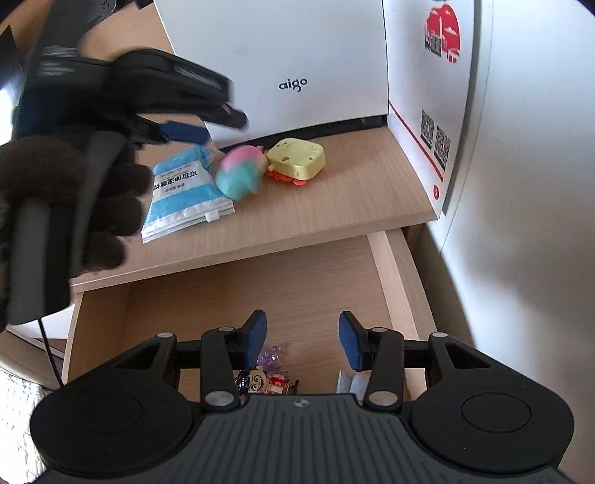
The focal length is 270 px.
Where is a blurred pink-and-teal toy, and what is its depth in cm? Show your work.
Location: (241, 171)
Edge pixels: (231, 199), (248, 145)
Apparent size = √((248 - 231)² + (199 - 145)²) = 57 px
Physical size ≈ 5.2 cm
Distance from the camera = focal length · physical size / apparent size = 270 · 5.2 / 57 = 24.6 cm
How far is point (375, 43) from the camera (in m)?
0.216
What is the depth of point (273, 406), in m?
0.054
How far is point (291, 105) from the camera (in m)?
0.254
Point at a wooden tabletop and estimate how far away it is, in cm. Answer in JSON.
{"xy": [334, 209], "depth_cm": 23.6}
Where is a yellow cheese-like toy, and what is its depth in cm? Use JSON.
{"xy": [298, 160], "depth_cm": 24.2}
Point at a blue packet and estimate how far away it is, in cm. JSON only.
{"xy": [186, 193], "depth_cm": 24.3}
